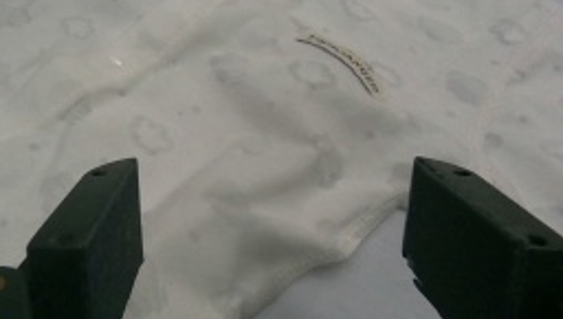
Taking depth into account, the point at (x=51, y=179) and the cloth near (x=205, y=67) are 7.4 cm apart.
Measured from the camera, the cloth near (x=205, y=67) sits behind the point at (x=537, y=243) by 11.8 cm.
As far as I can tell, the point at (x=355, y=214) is 15.9 cm from the camera.
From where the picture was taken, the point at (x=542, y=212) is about 17.2 cm away.
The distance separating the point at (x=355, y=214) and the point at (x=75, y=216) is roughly 10.3 cm.
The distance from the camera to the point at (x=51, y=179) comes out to 15.2 cm.
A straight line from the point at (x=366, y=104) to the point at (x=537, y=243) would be 10.9 cm long.
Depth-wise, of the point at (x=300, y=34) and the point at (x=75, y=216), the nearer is the point at (x=75, y=216).
